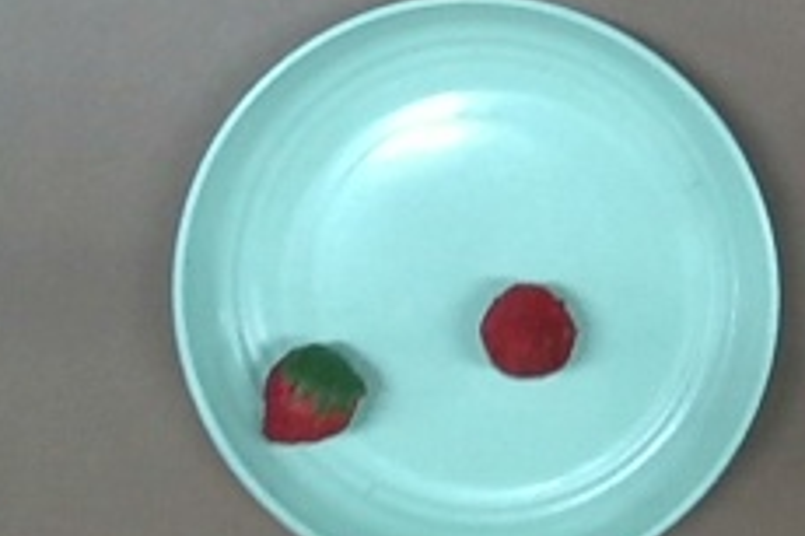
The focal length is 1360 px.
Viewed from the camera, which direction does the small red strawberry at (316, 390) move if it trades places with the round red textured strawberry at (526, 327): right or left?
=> right
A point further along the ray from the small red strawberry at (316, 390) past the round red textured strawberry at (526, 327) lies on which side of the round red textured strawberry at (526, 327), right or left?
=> right
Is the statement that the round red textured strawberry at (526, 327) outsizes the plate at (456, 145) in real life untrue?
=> yes
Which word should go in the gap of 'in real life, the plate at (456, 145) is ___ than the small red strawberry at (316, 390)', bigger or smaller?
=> bigger
